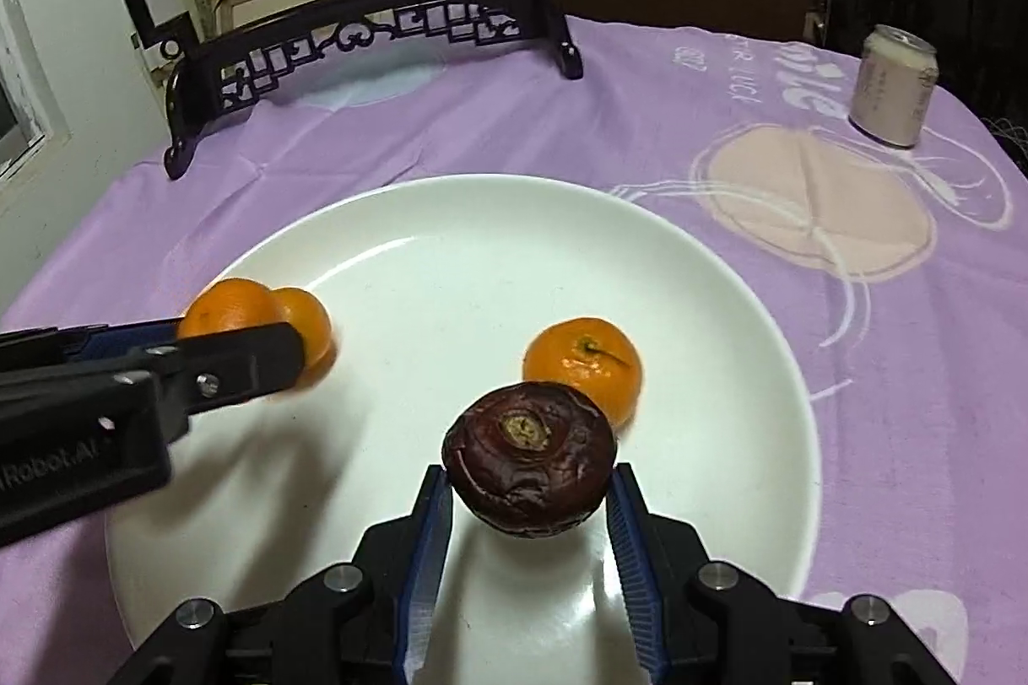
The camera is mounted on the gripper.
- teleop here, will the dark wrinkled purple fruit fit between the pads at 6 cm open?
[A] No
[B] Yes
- B
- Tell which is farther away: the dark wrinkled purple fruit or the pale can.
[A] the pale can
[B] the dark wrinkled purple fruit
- A
